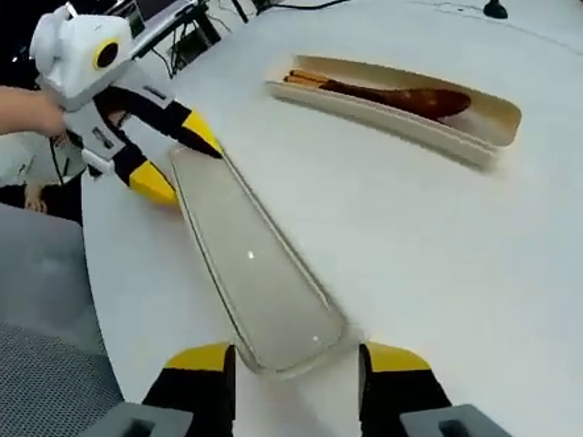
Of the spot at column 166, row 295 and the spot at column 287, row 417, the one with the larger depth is the spot at column 166, row 295.
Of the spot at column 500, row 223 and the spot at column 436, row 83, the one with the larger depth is the spot at column 436, row 83.
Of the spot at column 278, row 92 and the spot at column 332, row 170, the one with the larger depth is the spot at column 278, row 92.
